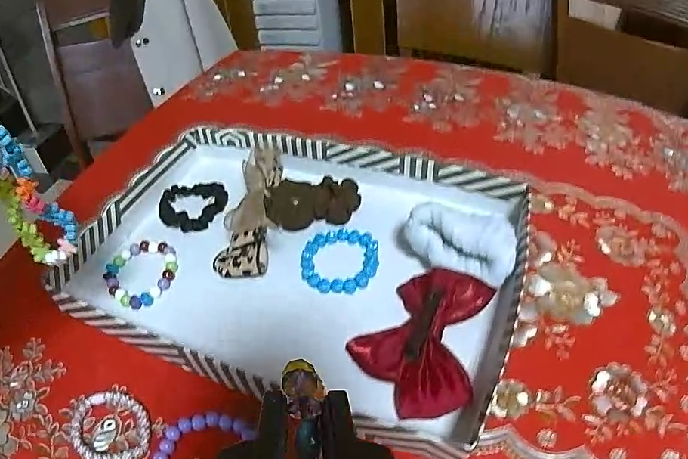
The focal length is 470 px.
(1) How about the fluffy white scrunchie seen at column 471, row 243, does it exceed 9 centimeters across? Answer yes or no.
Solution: No.
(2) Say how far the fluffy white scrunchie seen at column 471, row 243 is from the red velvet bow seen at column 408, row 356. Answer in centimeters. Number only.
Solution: 9.2
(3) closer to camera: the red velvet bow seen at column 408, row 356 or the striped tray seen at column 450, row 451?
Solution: striped tray
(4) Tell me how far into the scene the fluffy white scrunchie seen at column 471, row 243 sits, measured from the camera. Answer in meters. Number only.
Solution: 0.302
